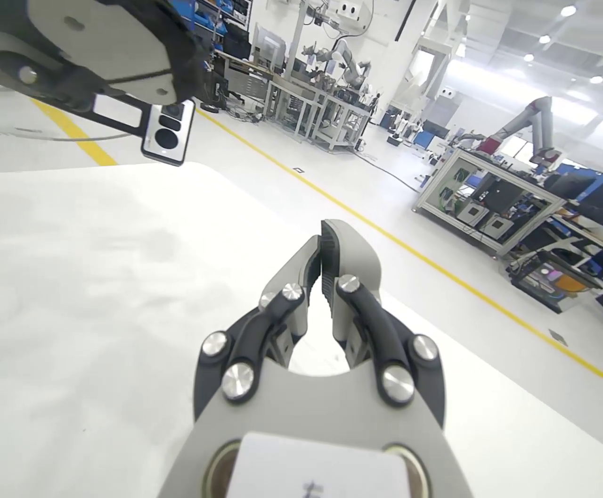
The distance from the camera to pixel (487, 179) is 111.1 inches.
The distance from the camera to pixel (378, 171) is 155.1 inches.
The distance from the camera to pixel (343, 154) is 155.7 inches.
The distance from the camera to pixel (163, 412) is 7.2 inches.
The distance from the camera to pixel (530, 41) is 172.5 inches.
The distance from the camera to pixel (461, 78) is 200.5 inches.
